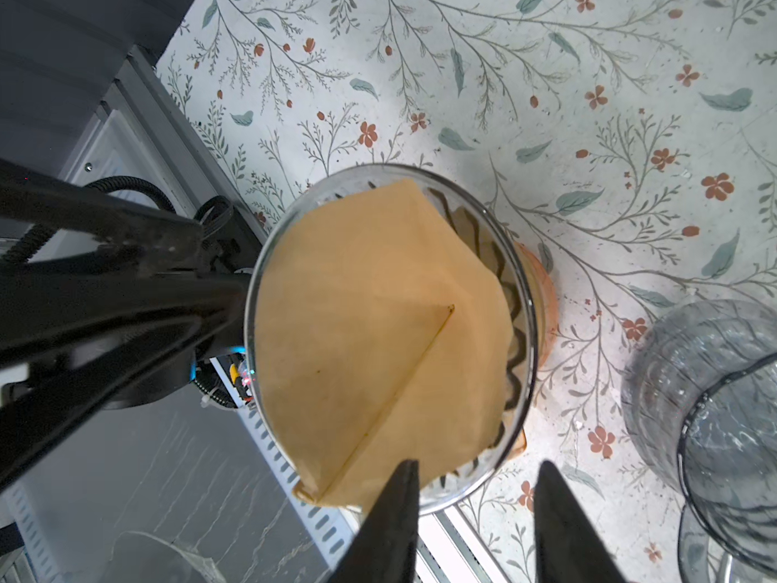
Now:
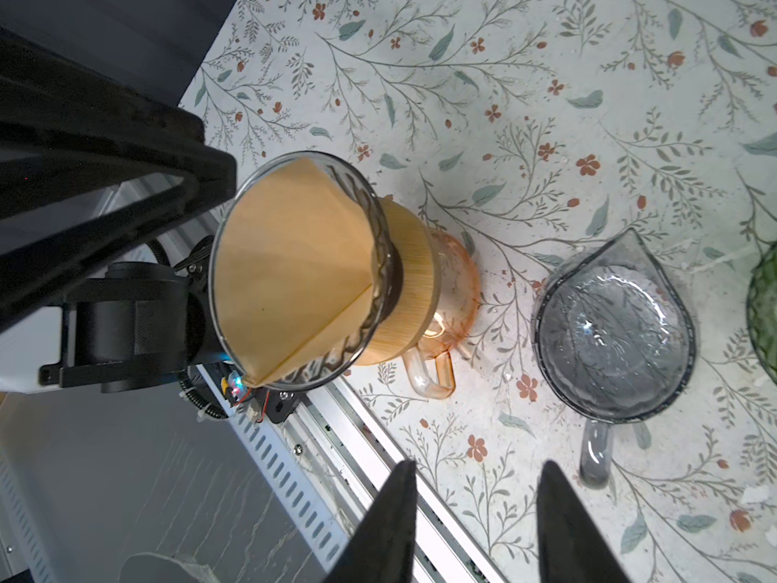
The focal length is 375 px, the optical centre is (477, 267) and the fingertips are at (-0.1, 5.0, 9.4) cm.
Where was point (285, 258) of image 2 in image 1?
[347, 294]
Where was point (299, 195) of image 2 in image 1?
[384, 222]
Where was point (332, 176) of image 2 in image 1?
[439, 206]
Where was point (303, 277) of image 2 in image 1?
[368, 317]
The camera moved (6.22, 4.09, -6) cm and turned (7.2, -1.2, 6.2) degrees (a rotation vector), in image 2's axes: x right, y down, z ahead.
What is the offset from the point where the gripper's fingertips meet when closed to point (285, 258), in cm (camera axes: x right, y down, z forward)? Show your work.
Match in image 1: (347, 294)
Lens distortion: small
With the camera's turn undone = (347, 294) rotated by (-7.2, 1.2, -6.2) degrees = (360, 355)
Disparity in y = 355 − 258 = 97 px
Pixels from centre = 355 − 267 = 88 px
Depth = (focal length × move down − pixels from centre × move ahead) ÷ disparity = (375 × 4.09 − 88 × (-6)) ÷ 97 = (1533.75 − (-528)) ÷ 97 = 2061.75 ÷ 97 = 21.3 cm
Right of the camera = (x − centre x) × depth ÷ focal length = (285 − 477) × 21.3 ÷ 375 = -10.9 cm
Down from the camera = (y − centre y) × depth ÷ focal length = (258 − 267) × 21.3 ÷ 375 = -0.5 cm
From the fingertips = (right, down, depth) − fingertips = (-10.9, -0.5, 21.3) − (-0.1, 5.0, 9.4) = (-10.8, -5.5, 11.9) cm
Is that point where the fingertips would close? no
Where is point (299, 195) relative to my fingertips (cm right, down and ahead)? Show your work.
Match in image 1: (384, 222)
Lens distortion: small
With the camera's turn undone = (384, 222) rotated by (-7.2, 1.2, -6.2) degrees = (391, 279)
Disparity in x = 391 − 299 = 92 px
Pixels from centre = 391 − 477 = -86 px
Depth = (focal length × move right − pixels from centre × move ahead) ÷ disparity = (375 × 6.22 − (-86) × (-6)) ÷ 92 = (2332.5 − 516) ÷ 92 = 1816.5 ÷ 92 = 19.7 cm
Right of the camera ≈ -9.3 cm
Down from the camera ≈ -3.5 cm
From the fingertips = (right, down, depth) − fingertips = (-9.3, -3.5, 19.7) − (-0.1, 5.0, 9.4) = (-9.2, -8.5, 10.3) cm
Is that point where the fingertips would close? no
